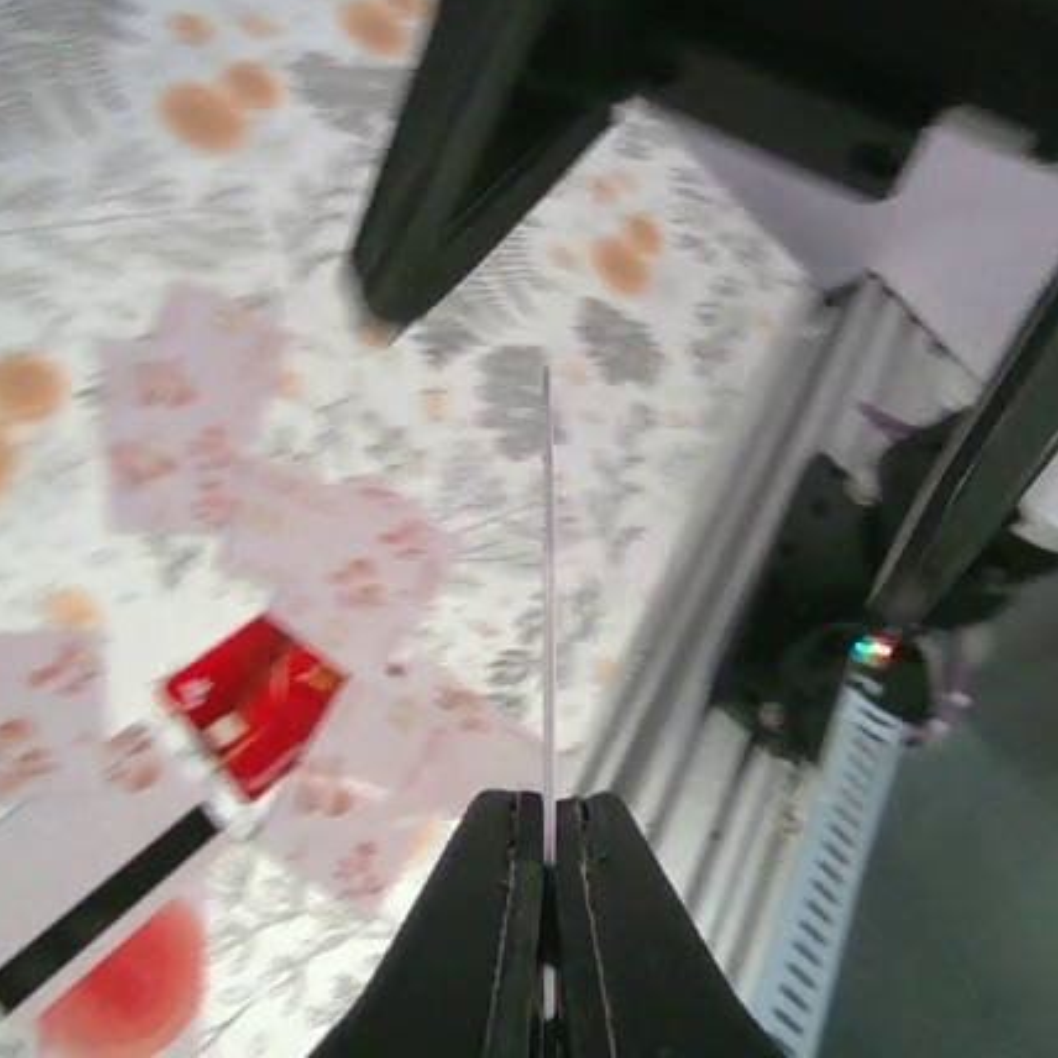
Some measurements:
With pixel columns counted from the left edge, is the centre column minus the red card near 253,693's column negative or positive?
Answer: Positive
Turning the photo upside down by flipping it top to bottom, on which side would the red card near 253,693 appear, left or right?
Answer: Left
